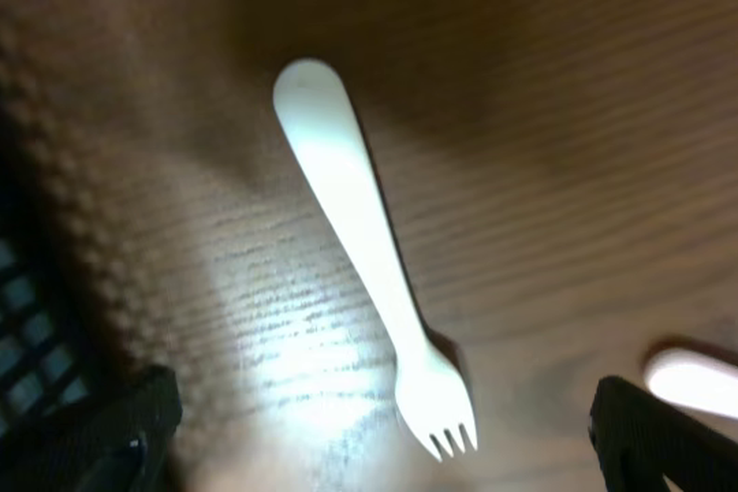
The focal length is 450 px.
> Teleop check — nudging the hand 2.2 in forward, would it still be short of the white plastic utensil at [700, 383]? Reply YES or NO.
YES
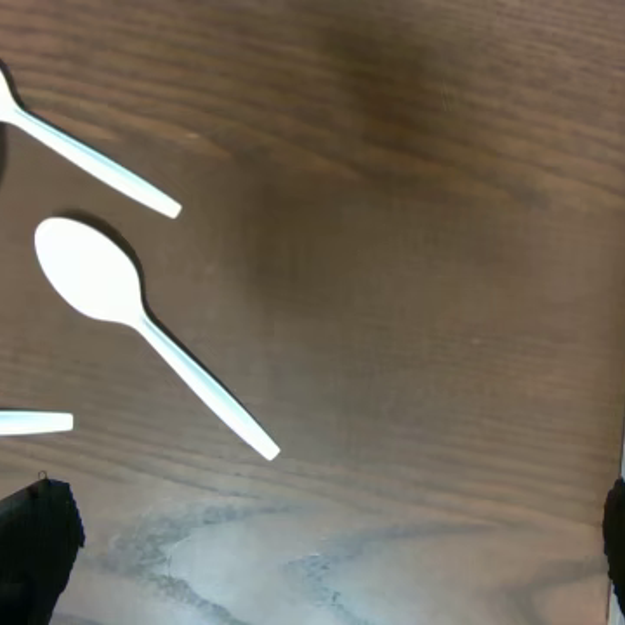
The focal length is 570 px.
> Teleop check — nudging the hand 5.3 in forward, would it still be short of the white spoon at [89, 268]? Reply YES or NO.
YES
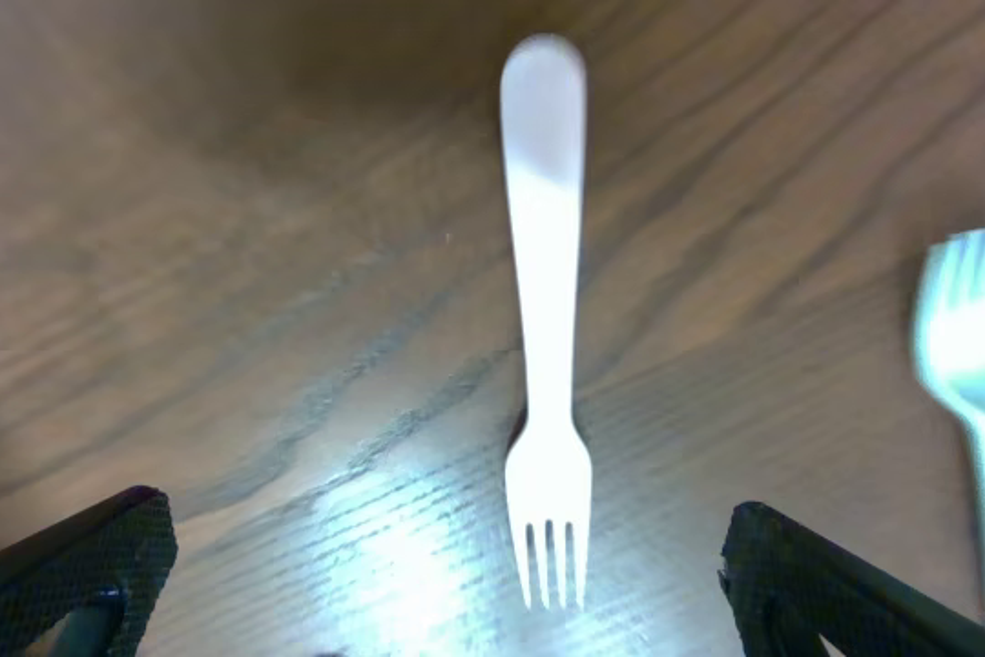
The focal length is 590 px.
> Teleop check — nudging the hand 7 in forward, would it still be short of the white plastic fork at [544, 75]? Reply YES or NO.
NO
